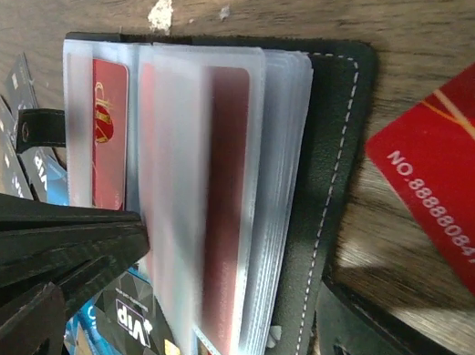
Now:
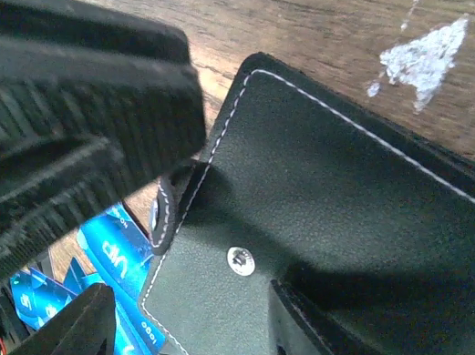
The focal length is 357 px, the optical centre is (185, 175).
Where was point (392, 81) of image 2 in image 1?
[155, 29]
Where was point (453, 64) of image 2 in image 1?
[172, 9]
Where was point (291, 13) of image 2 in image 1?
[111, 7]
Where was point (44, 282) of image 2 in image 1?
hidden
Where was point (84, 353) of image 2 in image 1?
on the gripper
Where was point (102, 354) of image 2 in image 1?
on the gripper
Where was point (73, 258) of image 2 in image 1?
hidden
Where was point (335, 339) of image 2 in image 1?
on the gripper
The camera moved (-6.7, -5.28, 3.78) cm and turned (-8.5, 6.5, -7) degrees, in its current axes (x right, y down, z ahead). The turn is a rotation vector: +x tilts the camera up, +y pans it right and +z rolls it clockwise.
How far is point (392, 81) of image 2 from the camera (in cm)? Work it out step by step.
Same point in image 1: (155, 29)
Lens distortion: small
Without the rotation = (155, 29) rotated by (8.5, -6.5, 7) degrees = (133, -45)
Shift in x = 133 − 392 = -259 px
Pixels from centre = 133 − 185 = -52 px
Depth = (focal length × move right − pixels from centre × move ahead) ÷ shift = (357 × (-6.7) − (-52) × 3.78) ÷ (-259) = (-2391.9 − (-196.56)) ÷ (-259) = -2195.34 ÷ (-259) = 8.5 cm
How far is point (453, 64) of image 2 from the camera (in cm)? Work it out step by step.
Same point in image 1: (172, 9)
Lens distortion: small
Without the rotation = (172, 9) rotated by (8.5, -6.5, 7) degrees = (154, -65)
Shift in x = 154 − 453 = -299 px
Pixels from centre = 154 − 185 = -31 px
Depth = (focal length × move right − pixels from centre × move ahead) ÷ shift = (357 × (-6.7) − (-31) × 3.78) ÷ (-299) = (-2391.9 − (-117.18)) ÷ (-299) = -2274.72 ÷ (-299) = 7.6 cm
